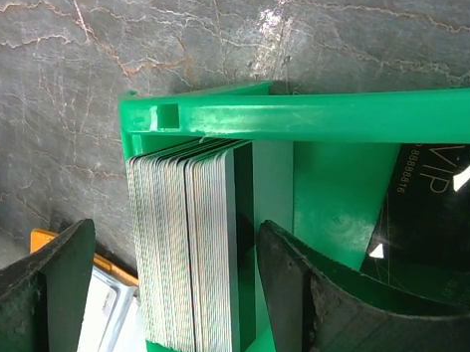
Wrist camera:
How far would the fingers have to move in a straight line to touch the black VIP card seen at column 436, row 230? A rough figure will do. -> 4 inches
